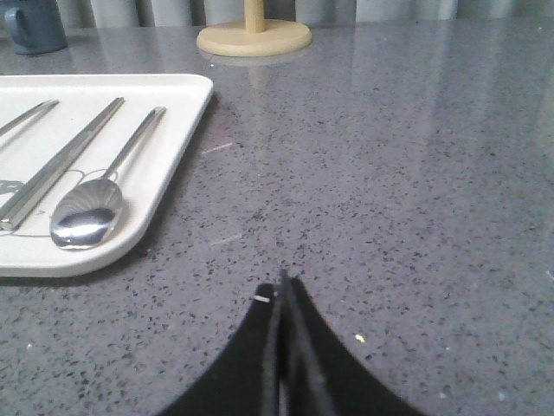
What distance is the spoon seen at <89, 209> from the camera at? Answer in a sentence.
The camera is 22.8 centimeters from the spoon seen at <89, 209>.
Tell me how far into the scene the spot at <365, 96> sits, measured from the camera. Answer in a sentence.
That's 38.5 centimeters.
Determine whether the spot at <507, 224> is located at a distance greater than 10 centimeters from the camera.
Yes
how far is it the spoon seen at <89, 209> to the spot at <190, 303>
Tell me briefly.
Straight line: 8.4 centimeters.
